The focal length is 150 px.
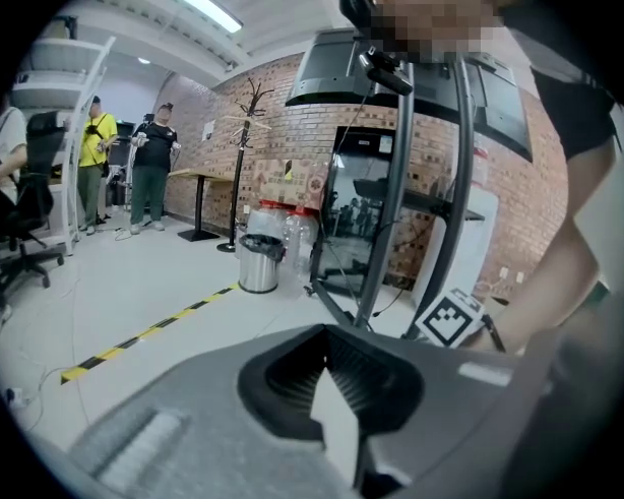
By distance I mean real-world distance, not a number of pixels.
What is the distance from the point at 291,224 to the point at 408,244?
867 mm

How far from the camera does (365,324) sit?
45.9cm

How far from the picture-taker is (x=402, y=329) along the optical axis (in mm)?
650

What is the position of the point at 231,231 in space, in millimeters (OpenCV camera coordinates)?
(-786, -179, 1392)

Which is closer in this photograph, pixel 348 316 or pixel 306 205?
pixel 348 316

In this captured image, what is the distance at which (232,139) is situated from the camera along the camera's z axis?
154.9cm

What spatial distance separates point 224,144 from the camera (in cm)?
161.6

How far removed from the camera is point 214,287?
0.78m

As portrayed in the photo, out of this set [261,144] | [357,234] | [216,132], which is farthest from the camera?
[216,132]

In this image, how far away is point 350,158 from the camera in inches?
30.04

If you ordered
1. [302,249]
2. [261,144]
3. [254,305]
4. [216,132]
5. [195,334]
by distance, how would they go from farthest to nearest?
[216,132]
[261,144]
[302,249]
[254,305]
[195,334]

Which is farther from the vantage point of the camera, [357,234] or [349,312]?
[357,234]

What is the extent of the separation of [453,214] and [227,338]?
0.86 meters

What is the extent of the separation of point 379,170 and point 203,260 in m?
1.35

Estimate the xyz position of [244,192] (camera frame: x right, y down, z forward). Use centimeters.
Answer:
(-75.4, -63.5, 157.9)

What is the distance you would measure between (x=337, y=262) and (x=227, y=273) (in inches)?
29.02

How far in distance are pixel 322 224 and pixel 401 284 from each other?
0.81 m

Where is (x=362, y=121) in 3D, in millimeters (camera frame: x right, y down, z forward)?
(410, -1068, 1019)

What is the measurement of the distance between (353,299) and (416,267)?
59.5cm

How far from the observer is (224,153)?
1.64m

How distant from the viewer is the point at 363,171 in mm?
751

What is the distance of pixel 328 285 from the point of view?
3.088 feet

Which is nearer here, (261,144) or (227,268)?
(227,268)
